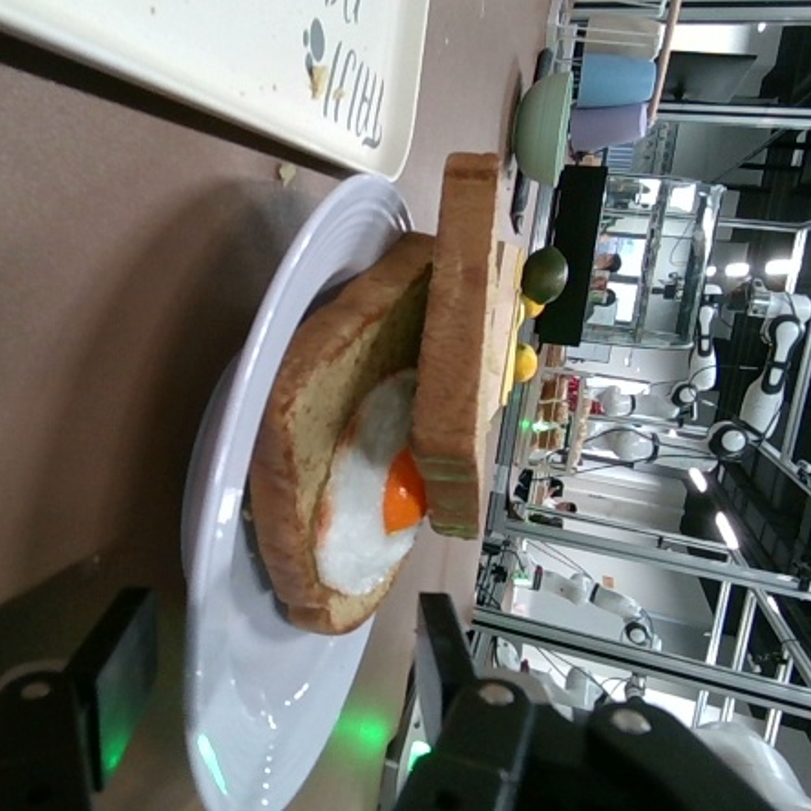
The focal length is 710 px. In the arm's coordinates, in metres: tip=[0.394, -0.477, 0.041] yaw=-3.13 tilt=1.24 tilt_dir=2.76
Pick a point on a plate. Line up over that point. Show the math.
Plate: at (220, 539)
Spot straight below the gripper: (221, 629)
Offset right in the image: about 0.000 m
Offset up in the image: about 0.027 m
Image right, in the arm's axes = (cos(yaw), sin(yaw)) = (cos(-3.13), sin(-3.13)) = (-1.000, -0.012)
Image up, in the arm's axes = (-sin(yaw), cos(yaw)) = (0.012, -1.000)
Move = offset right * image right + offset up * image up = 0.000 * (-1.000, -0.012) + 0.027 * (0.012, -1.000) = (0.000, -0.027) m
Target = tip + move = (0.394, -0.477) + (0.000, -0.027) = (0.394, -0.504) m
Distance to move = sqrt(0.000^2 + (-0.027)^2) = 0.027 m
Lined up already (within 0.02 m)? 0.027 >= 0.02, so no
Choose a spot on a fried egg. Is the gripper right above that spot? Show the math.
Fried egg: at (371, 501)
Spot straight below the gripper: (221, 629)
Offset right in the image: about 0.090 m
Offset up in the image: about -0.021 m (measured parallel to the ground, though from here the point appears above the landing spot)
Image right, in the arm's axes = (cos(yaw), sin(yaw)) = (cos(-3.13), sin(-3.13)) = (-1.000, -0.012)
Image up, in the arm's axes = (-sin(yaw), cos(yaw)) = (0.012, -1.000)
Move = offset right * image right + offset up * image up = 0.090 * (-1.000, -0.012) + (-0.021) * (0.012, -1.000) = (-0.090, 0.020) m
Target = tip + move = (0.394, -0.477) + (-0.090, 0.020) = (0.304, -0.457) m
Distance to move = sqrt((-0.090)^2 + 0.020^2) = 0.092 m
Lined up (within 0.02 m)? 0.092 >= 0.02, so no
